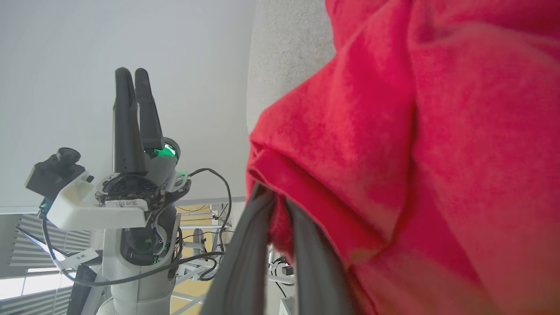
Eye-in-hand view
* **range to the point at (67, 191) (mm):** 176
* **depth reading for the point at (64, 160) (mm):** 190
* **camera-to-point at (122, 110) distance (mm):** 168
